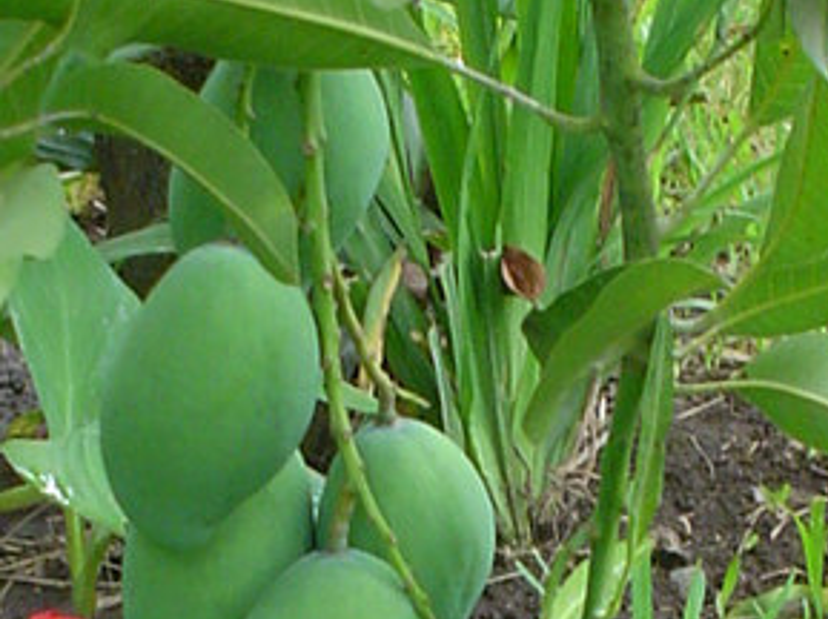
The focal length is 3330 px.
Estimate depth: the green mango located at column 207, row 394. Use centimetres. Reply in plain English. The estimated depth of the green mango located at column 207, row 394 from the camera is 121.6cm.
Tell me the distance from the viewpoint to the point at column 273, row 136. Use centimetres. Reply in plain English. The point at column 273, row 136 appears at a camera distance of 125.6cm.
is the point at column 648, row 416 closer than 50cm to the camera No.
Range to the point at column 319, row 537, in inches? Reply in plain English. From where the picture was taken, the point at column 319, row 537 is about 50.4in away.
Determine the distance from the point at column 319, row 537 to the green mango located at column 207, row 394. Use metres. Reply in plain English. The real-world distance between the point at column 319, row 537 and the green mango located at column 207, row 394 is approximately 0.090m.
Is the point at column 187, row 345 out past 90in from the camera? No.
